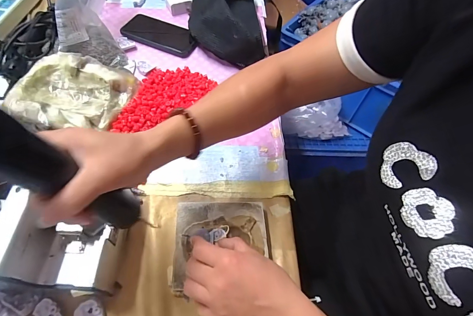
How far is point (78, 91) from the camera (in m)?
0.434
